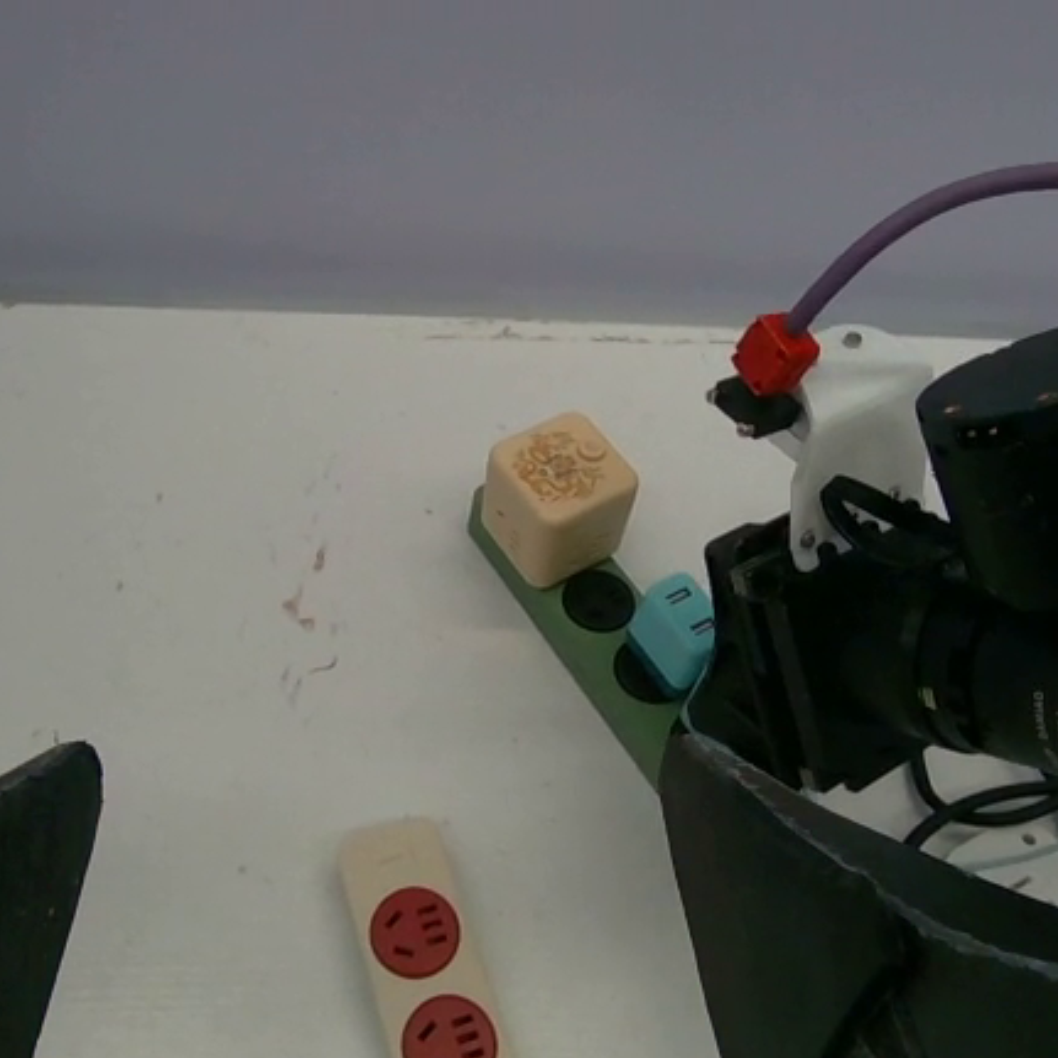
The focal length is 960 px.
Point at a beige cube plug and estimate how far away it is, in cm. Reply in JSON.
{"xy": [560, 494], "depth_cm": 44.1}
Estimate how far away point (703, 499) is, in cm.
55.7
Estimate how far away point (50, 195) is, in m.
0.601
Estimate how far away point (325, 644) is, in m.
0.493
